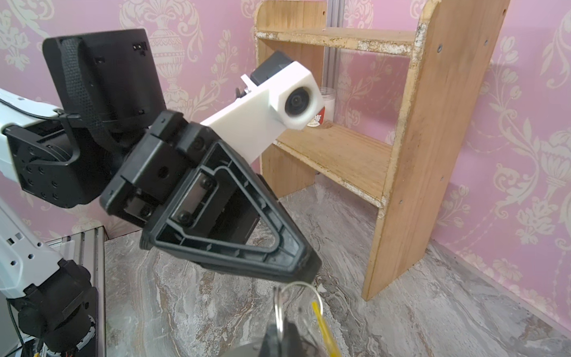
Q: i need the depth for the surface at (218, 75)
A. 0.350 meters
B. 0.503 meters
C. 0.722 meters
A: C
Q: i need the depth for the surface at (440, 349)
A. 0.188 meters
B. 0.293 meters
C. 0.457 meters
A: C
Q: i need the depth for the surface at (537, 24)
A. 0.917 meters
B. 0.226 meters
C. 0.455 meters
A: C
